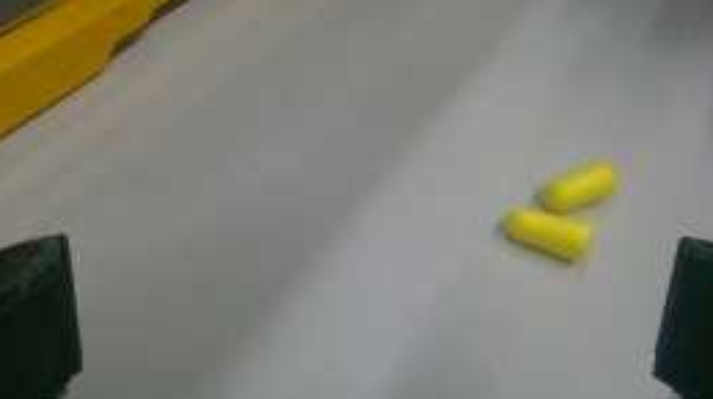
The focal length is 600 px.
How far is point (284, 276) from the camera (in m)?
0.180
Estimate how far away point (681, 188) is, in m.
0.217
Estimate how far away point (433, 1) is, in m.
0.282
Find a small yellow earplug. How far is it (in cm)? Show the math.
Pixel: (560, 235)
Edge pixels: (507, 218), (588, 245)
Size in the image = sqrt((588 - 507)**2 + (245 - 218)**2) = 85 px
True size ~ 2.5 cm
Depth = focal length * true size / size in the image = 600 * 2.5 / 85 = 17.6 cm
